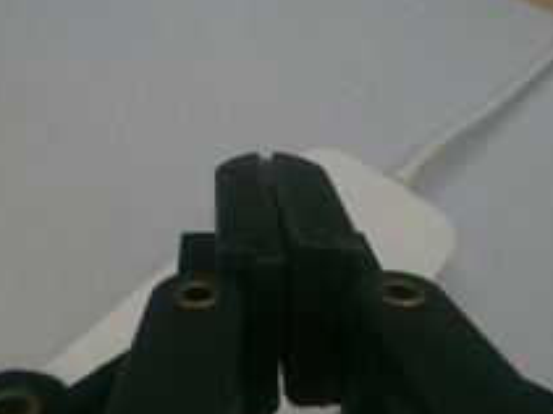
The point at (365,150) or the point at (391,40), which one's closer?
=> the point at (365,150)
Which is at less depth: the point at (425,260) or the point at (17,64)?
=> the point at (425,260)
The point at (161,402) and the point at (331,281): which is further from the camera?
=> the point at (331,281)
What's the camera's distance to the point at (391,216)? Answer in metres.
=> 0.214 meters
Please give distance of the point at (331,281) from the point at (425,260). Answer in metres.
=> 0.133 meters
